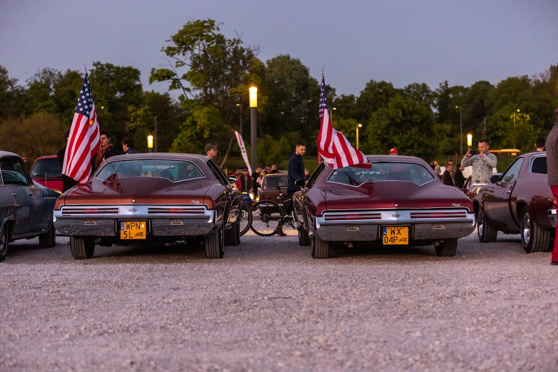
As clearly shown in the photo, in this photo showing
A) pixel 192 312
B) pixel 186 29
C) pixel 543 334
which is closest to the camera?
pixel 543 334

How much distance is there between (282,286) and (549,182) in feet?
12.3

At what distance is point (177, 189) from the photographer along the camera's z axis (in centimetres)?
1084

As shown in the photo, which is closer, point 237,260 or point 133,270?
point 133,270

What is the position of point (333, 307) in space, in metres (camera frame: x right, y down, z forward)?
(0.43, 0.96, 6.68)

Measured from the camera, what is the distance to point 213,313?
6492 mm

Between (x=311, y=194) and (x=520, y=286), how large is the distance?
416cm

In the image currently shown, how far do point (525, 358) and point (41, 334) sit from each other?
3.17 m

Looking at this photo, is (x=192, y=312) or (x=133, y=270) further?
(x=133, y=270)

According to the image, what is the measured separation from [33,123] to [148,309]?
5965cm

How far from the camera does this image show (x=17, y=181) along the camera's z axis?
12.5 m

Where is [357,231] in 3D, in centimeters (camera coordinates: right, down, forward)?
(94, 55, 1023)

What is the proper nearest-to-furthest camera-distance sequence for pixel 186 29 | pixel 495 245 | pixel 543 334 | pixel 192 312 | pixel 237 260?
1. pixel 543 334
2. pixel 192 312
3. pixel 237 260
4. pixel 495 245
5. pixel 186 29

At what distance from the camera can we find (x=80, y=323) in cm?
620

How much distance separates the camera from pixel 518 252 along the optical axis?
1166 centimetres

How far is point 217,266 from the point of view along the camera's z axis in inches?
395

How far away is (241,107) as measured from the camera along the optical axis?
54844 mm

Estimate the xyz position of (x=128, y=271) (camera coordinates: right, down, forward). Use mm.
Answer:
(-1664, 945, 9398)

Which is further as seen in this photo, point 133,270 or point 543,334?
point 133,270

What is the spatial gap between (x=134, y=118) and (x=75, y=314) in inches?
2092

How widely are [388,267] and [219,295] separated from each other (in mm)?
2748

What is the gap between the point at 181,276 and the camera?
8945mm

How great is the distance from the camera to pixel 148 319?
629cm
